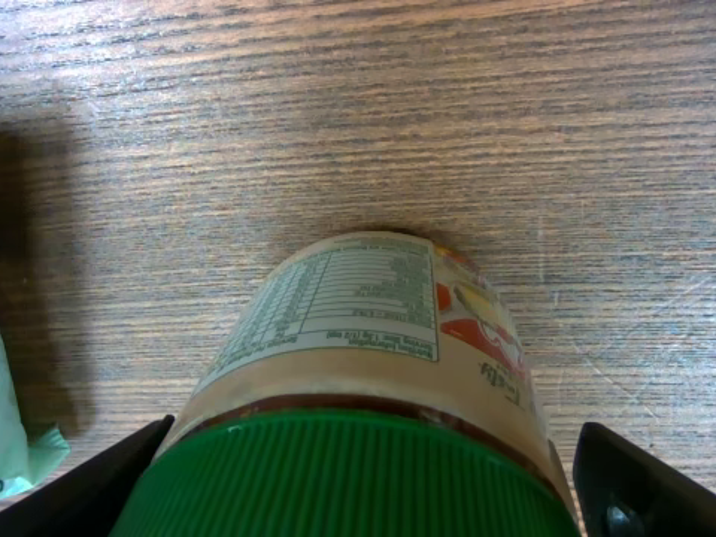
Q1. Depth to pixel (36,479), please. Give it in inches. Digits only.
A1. 5.6

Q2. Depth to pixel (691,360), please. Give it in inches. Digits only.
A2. 4.7

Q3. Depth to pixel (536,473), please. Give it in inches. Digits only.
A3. 2.5

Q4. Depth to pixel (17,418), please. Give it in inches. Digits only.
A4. 5.3

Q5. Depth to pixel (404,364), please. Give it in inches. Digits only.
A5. 2.6

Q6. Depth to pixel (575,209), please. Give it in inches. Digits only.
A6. 4.2

